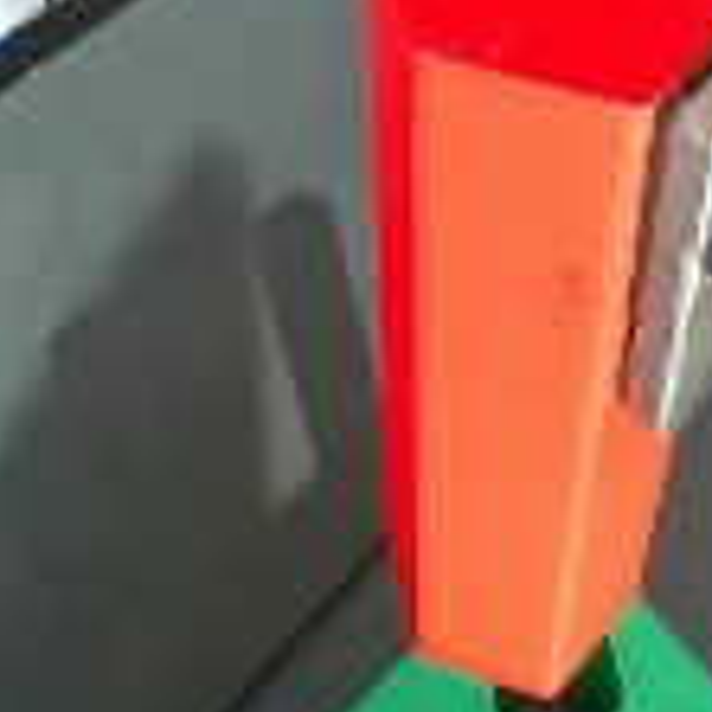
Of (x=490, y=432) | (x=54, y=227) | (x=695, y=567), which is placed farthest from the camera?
(x=695, y=567)

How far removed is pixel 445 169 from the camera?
0.113 m

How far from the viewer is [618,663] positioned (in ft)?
1.224

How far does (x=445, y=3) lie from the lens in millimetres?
113

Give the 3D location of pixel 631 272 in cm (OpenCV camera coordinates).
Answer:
(3.2, -0.7, 11.4)

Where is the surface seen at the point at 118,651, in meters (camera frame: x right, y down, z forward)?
(-0.095, 0.090, 0.416)

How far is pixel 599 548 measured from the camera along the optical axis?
5.72 inches

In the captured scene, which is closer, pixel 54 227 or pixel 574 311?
pixel 574 311

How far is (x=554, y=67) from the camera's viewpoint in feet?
0.342

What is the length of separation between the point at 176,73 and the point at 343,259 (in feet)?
0.305

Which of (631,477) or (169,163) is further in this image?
(169,163)

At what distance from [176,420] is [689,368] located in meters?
0.338

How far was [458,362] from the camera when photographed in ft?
0.424

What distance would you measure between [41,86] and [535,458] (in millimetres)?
330

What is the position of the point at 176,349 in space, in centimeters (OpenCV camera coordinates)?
(-7.4, -0.2, 43.3)

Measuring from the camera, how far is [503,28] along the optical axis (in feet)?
0.357

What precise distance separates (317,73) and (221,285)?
0.087m

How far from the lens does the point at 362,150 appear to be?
47.4 centimetres

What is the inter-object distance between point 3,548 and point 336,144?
19.2 cm

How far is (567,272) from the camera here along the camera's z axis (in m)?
0.114

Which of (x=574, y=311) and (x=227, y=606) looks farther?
(x=227, y=606)

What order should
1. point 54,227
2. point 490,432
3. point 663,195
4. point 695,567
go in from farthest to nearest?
point 695,567, point 54,227, point 490,432, point 663,195

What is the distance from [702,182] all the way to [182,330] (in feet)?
1.162
